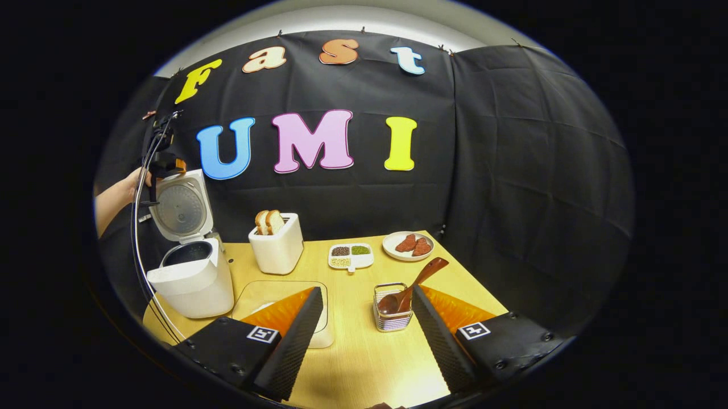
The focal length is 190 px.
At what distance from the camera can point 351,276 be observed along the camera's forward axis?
21.10 inches

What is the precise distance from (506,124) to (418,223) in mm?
830

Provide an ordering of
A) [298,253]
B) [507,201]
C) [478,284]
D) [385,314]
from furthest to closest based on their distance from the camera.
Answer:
[507,201]
[298,253]
[478,284]
[385,314]

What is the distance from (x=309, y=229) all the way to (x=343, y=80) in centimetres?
85.2

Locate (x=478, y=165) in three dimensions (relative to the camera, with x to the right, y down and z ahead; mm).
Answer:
(628, -277, 848)

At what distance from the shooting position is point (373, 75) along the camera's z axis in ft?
2.29

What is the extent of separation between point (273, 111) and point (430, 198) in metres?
0.95

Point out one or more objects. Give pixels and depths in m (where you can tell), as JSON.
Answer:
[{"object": "wooden table", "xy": [364, 352]}, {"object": "wooden spoon", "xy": [412, 284]}, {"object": "rice cooker", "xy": [190, 272]}, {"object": "chopstick holder", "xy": [393, 319], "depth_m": 0.305}]

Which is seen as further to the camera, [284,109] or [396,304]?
[284,109]

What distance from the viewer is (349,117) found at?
2.410 ft

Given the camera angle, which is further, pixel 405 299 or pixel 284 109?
pixel 284 109

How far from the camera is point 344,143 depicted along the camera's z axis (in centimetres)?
76.8

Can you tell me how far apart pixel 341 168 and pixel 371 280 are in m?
0.55

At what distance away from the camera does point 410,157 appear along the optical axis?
0.87 metres

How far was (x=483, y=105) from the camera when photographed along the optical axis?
0.73 meters

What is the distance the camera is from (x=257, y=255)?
1.624 feet

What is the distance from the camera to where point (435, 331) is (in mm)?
78

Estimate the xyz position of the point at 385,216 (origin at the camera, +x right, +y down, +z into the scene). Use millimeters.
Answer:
(107, 46, 931)
